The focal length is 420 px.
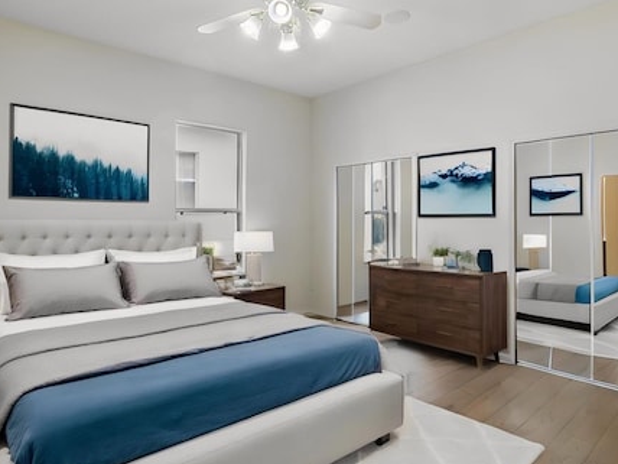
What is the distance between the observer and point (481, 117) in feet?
13.1

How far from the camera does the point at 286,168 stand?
5.48 meters

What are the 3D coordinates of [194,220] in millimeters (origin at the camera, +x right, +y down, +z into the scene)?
(-1271, -132, 4747)

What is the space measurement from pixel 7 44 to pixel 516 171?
4479 mm

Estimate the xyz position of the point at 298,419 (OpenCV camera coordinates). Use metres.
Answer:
(-0.05, 0.89, 2.02)

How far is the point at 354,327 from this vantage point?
5.12 metres

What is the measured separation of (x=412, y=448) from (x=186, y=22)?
11.8 feet

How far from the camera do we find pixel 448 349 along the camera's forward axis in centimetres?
385

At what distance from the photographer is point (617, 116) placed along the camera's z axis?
10.3 ft

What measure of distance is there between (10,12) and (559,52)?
446 cm

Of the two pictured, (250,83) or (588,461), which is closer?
(588,461)

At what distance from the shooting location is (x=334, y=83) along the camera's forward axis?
16.8 feet

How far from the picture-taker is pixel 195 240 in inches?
176

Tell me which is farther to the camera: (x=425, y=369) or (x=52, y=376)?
(x=425, y=369)

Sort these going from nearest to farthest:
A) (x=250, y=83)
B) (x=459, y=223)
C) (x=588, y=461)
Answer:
(x=588, y=461), (x=459, y=223), (x=250, y=83)

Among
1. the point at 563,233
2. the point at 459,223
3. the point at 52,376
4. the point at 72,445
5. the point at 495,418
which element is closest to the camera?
the point at 72,445

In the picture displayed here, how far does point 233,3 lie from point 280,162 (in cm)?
235

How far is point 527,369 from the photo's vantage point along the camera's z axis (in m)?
3.66

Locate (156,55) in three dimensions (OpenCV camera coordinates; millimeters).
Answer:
(-1528, -1773, 4288)

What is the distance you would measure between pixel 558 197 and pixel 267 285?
9.72 feet

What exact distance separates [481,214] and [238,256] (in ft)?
8.97

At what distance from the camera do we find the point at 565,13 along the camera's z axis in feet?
11.1

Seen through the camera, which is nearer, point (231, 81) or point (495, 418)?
point (495, 418)
